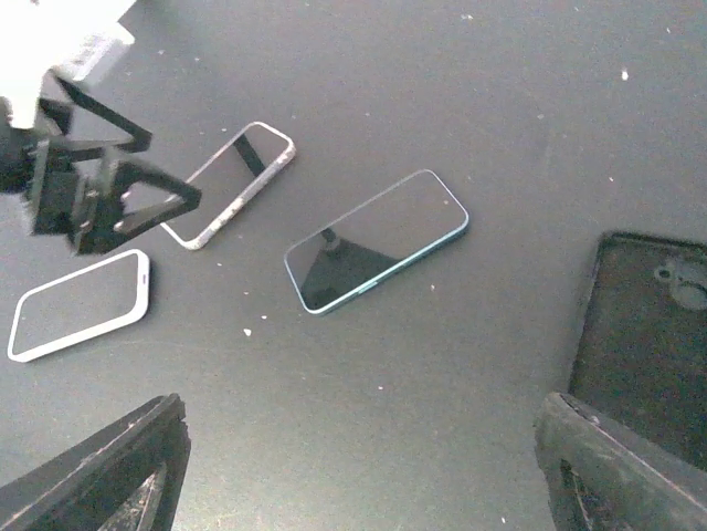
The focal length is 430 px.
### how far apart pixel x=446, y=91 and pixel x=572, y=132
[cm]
My estimate is 12.5 cm.

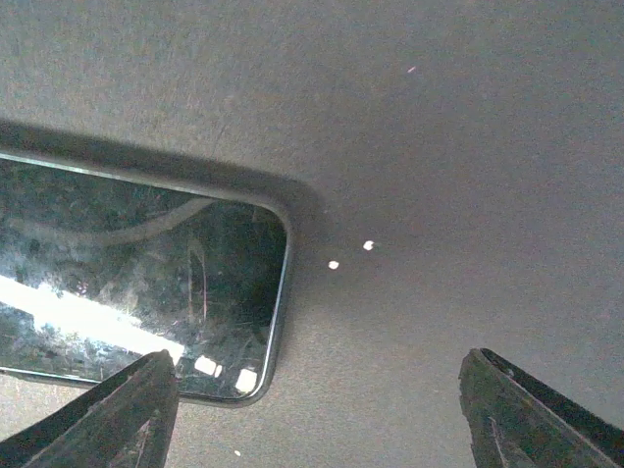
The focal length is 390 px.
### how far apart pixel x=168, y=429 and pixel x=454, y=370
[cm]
My estimate is 10.4 cm.

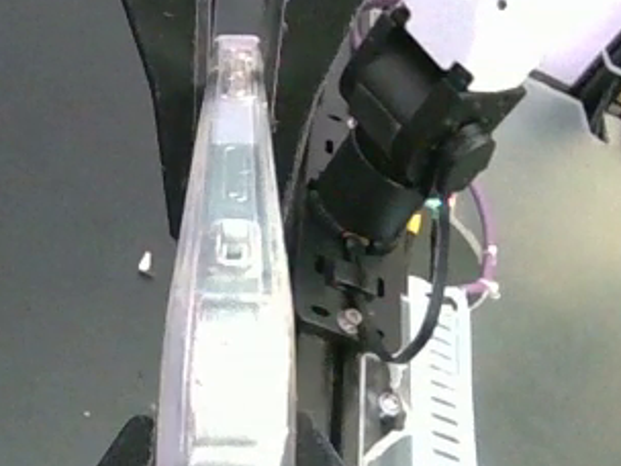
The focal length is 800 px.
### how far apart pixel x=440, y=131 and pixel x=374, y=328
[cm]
My estimate is 12.1 cm.

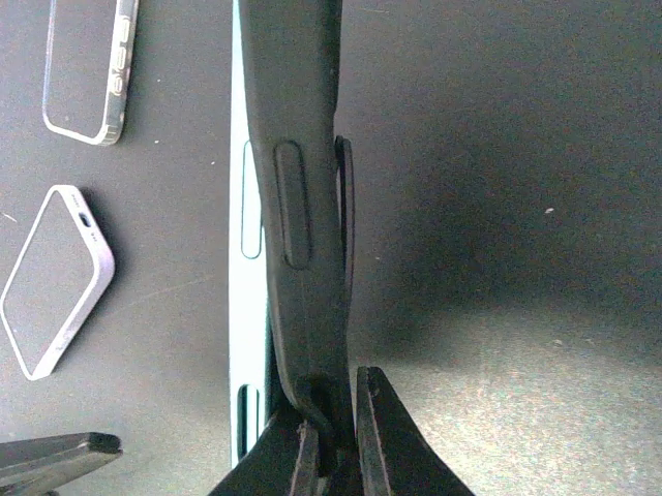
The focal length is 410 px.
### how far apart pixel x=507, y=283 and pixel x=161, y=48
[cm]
My estimate is 20.4 cm.

